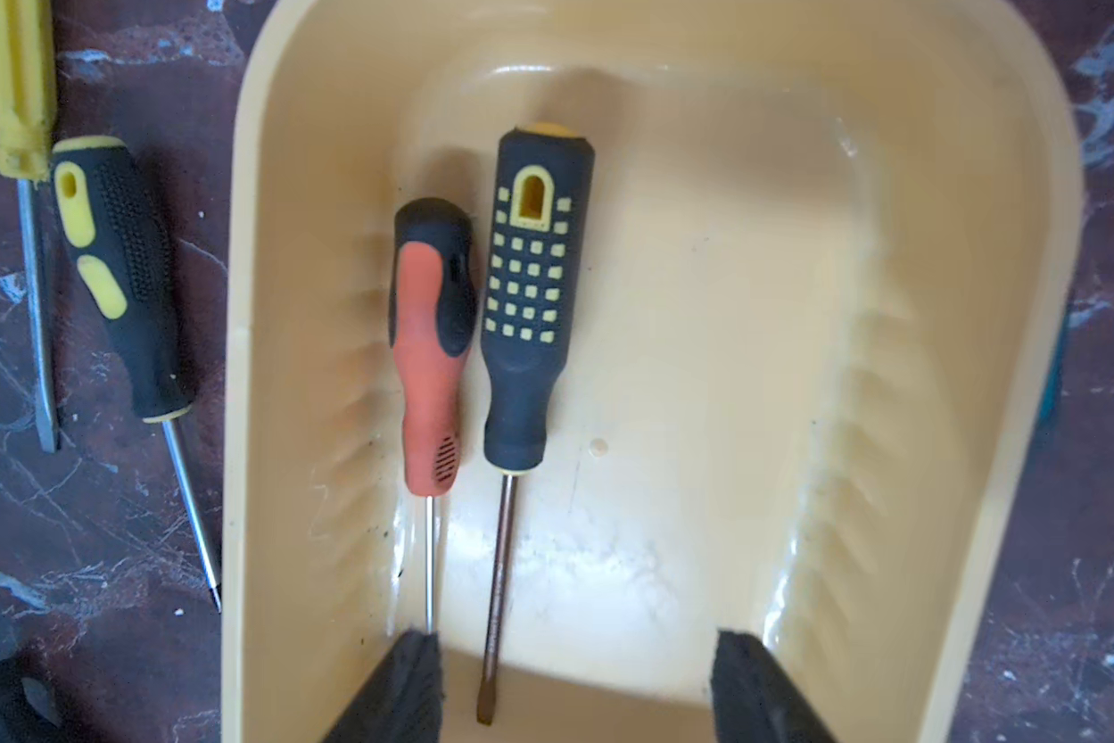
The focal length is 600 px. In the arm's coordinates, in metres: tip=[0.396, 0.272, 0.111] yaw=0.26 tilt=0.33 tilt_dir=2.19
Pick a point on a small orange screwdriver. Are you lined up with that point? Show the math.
Small orange screwdriver: pixel (435, 311)
Spot straight below the gripper: (613, 432)
Offset right in the picture: about -0.047 m
Offset up in the picture: about 0.040 m
Picture right, in the arm's axes = (cos(yaw), sin(yaw)) = (cos(0.26), sin(0.26)) = (0.966, 0.257)
Picture up, in the arm's axes = (-sin(yaw), cos(yaw)) = (-0.257, 0.966)
Move = offset right * picture right + offset up * picture up = -0.047 * (0.966, 0.257) + 0.040 * (-0.257, 0.966) = (-0.056, 0.027) m
New position = tip + move = (0.396, 0.272) + (-0.056, 0.027) = (0.340, 0.299) m
Distance to move = sqrt((-0.056)^2 + 0.027^2) = 0.062 m
Lined up (within 0.02 m)? 0.062 >= 0.02, so no
